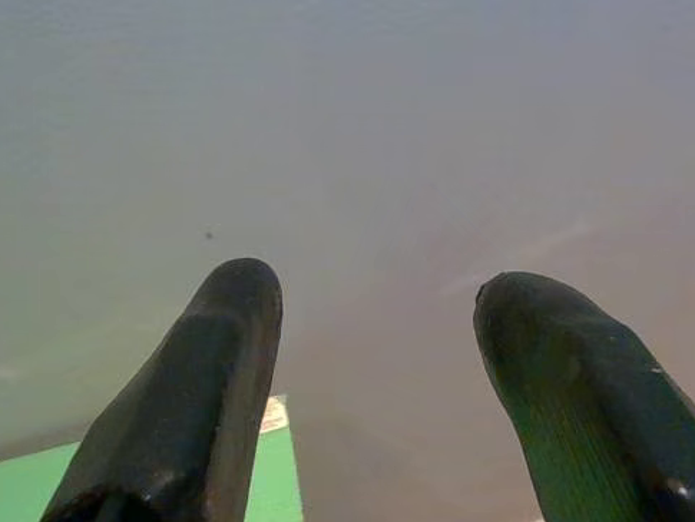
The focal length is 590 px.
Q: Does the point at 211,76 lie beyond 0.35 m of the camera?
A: No
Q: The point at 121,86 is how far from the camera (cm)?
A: 24.5 cm
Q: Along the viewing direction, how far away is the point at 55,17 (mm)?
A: 220 mm
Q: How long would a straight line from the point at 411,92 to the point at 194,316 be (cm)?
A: 23.7 cm
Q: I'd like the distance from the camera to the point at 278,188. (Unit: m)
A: 0.303 m
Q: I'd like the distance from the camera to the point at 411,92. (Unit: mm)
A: 288 mm
